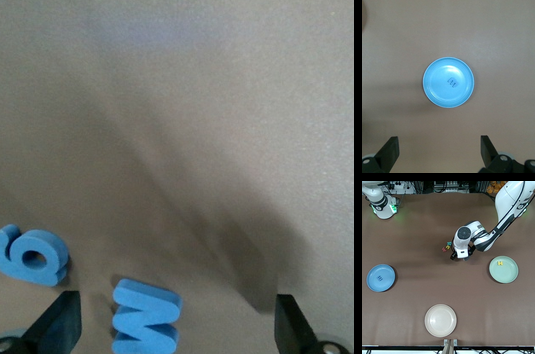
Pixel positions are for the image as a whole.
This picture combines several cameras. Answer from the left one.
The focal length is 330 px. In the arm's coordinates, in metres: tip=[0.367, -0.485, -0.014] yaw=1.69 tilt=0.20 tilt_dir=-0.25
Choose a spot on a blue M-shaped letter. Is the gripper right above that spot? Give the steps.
Blue M-shaped letter: at (147, 328)
Going straight down, the gripper lands at: (178, 310)
Gap right in the image: about -0.014 m
Gap up in the image: about -0.002 m
Image right, in the arm's axes = (cos(yaw), sin(yaw)) = (cos(1.69), sin(1.69)) = (-0.119, 0.993)
Image up, in the arm's axes = (-sin(yaw), cos(yaw)) = (-0.993, -0.119)
Move = gap right * image right + gap up * image up = -0.014 * (-0.119, 0.993) + (-0.002) * (-0.993, -0.119) = (0.004, -0.014) m
Target = tip + move = (0.367, -0.485) + (0.004, -0.014) = (0.371, -0.499) m
Length of the move = sqrt(0.004^2 + (-0.014)^2) = 0.015 m
Lined up (within 0.02 m)? 0.015 < 0.02, so yes
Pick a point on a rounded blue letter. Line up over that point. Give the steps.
Rounded blue letter: at (29, 255)
Going straight down, the gripper lands at: (178, 310)
Gap right in the image: about -0.069 m
Gap up in the image: about 0.033 m
Image right, in the arm's axes = (cos(yaw), sin(yaw)) = (cos(1.69), sin(1.69)) = (-0.119, 0.993)
Image up, in the arm's axes = (-sin(yaw), cos(yaw)) = (-0.993, -0.119)
Move = gap right * image right + gap up * image up = -0.069 * (-0.119, 0.993) + 0.033 * (-0.993, -0.119) = (-0.025, -0.072) m
Target = tip + move = (0.367, -0.485) + (-0.025, -0.072) = (0.342, -0.557) m
Length of the move = sqrt((-0.025)^2 + (-0.072)^2) = 0.076 m
Already lined up (within 0.02 m)? 0.076 >= 0.02, so no
